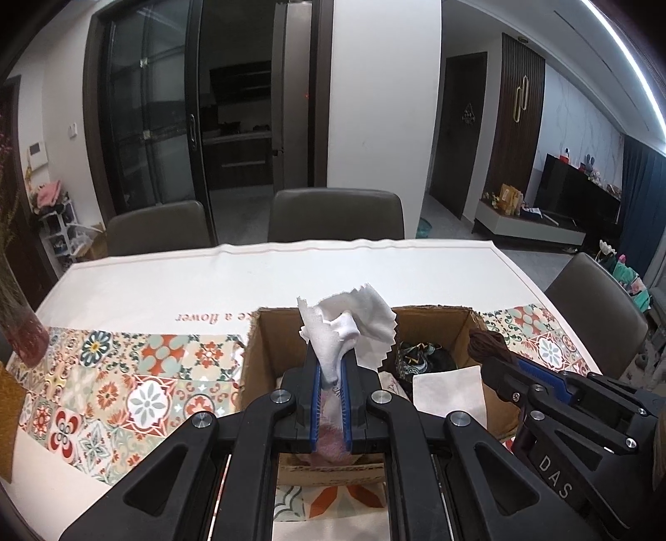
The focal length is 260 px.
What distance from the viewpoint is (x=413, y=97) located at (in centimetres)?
105.1

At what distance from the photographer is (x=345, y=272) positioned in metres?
0.559

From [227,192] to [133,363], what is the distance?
3.233 m

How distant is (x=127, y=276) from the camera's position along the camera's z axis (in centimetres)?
51.6

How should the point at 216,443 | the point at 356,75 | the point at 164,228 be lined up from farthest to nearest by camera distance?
the point at 356,75, the point at 164,228, the point at 216,443

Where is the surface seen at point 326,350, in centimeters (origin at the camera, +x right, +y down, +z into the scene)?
(-0.2, 2.7, 10.0)

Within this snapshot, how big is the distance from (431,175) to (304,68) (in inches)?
110.80

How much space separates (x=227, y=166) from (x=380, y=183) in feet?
8.024

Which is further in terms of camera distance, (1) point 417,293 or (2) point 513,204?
(2) point 513,204

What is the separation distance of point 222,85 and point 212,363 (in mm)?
3591

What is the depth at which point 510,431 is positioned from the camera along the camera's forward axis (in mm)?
155

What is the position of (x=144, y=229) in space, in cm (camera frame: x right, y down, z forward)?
(-54.3, -15.7, 59.4)

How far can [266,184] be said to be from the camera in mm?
3136

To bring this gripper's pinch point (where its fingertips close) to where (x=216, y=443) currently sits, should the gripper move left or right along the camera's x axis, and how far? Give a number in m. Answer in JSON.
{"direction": "left", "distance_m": 0.034}

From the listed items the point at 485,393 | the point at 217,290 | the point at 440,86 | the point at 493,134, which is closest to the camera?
the point at 485,393

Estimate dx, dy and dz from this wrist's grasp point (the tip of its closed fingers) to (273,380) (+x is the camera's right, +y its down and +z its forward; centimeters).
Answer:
(-6.8, 8.2, 15.5)

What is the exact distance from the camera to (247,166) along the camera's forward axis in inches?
116.31

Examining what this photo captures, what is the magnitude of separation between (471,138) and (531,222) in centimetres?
116.4

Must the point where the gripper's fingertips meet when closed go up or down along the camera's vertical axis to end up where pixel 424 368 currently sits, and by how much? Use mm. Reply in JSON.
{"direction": "down", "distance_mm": 55}

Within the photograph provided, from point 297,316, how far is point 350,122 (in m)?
1.251

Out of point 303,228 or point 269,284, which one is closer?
point 269,284

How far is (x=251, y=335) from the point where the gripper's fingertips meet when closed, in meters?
0.109

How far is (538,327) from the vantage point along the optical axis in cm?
42.3

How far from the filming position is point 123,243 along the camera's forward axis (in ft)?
1.921

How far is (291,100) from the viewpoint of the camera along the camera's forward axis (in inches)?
46.74

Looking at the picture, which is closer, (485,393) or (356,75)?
(485,393)

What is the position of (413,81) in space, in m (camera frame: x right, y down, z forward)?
(0.440, -1.069, 0.989)
